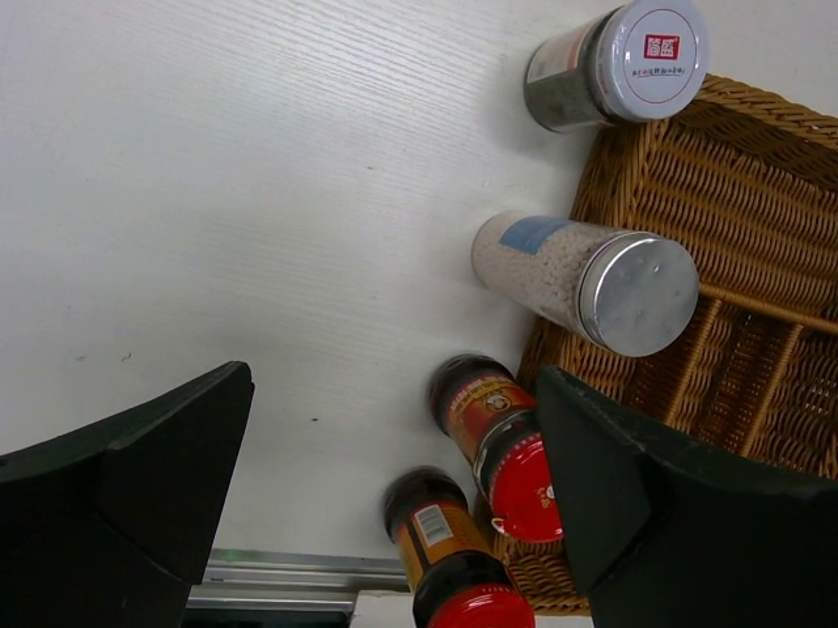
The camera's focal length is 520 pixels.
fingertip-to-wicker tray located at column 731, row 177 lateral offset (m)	0.252 right
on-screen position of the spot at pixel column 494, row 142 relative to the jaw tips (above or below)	above
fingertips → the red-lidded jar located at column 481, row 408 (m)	0.176
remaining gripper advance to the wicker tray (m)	0.254
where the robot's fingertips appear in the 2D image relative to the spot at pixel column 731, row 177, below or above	below
